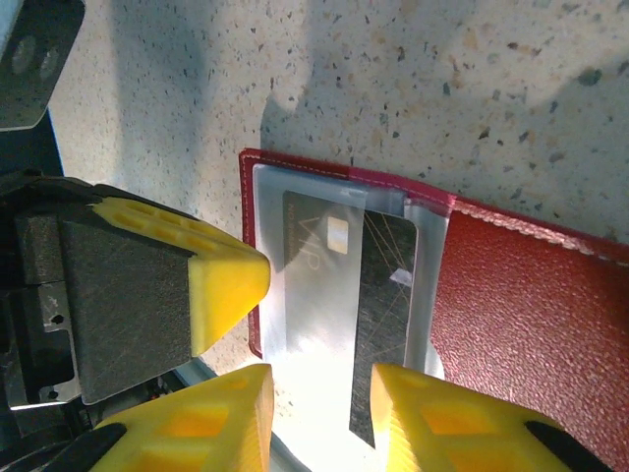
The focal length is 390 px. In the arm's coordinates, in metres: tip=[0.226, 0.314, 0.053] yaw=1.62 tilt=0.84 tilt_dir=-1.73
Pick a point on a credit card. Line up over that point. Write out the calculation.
Credit card: pixel (389, 236)
Going straight down, the gripper lands at: (405, 332)
Gap right in the image ≈ -0.007 m
Gap up in the image ≈ 0.028 m
Image right, in the arm's axes = (cos(yaw), sin(yaw)) = (cos(1.62), sin(1.62)) = (-0.049, 0.999)
Image up, in the arm's axes = (-sin(yaw), cos(yaw)) = (-0.999, -0.049)
Move = gap right × image right + gap up × image up = -0.007 × (-0.049, 0.999) + 0.028 × (-0.999, -0.049) = (-0.028, -0.008) m
New position = tip + move = (0.226, 0.314) + (-0.028, -0.008) = (0.198, 0.306) m
Distance to move = √((-0.028)² + (-0.008)²) = 0.029 m
Already lined up (within 0.02 m)? 0.029 ≥ 0.02, so no
